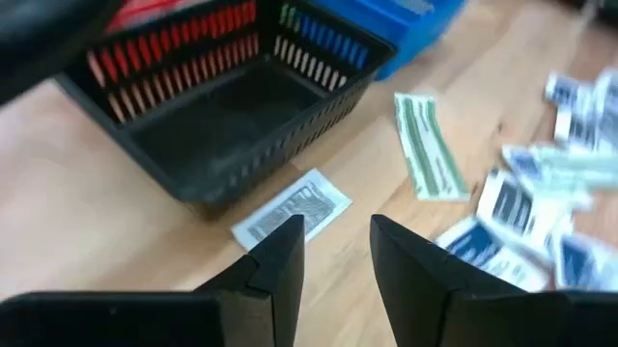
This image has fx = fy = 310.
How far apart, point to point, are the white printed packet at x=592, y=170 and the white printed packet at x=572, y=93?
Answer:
roughly 99 mm
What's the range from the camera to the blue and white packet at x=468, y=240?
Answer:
roughly 176 mm
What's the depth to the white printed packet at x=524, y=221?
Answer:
roughly 188 mm
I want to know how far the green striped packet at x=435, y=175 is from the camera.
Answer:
roughly 202 mm
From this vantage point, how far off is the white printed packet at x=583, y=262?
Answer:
roughly 175 mm
